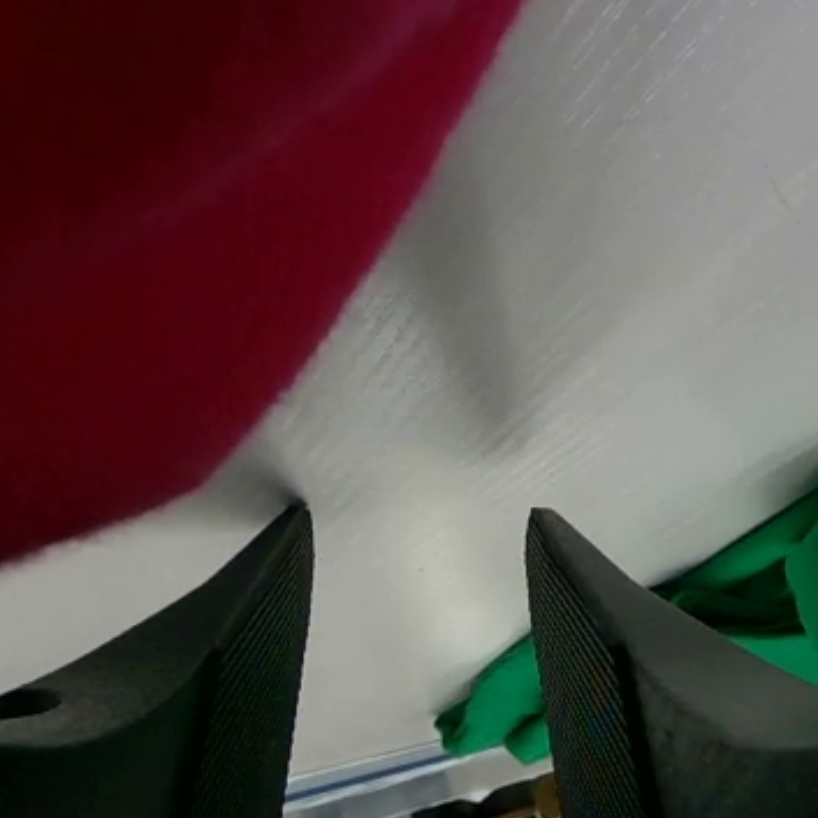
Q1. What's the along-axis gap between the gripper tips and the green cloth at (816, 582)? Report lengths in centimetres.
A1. 2.2

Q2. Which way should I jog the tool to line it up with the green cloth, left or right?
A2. right

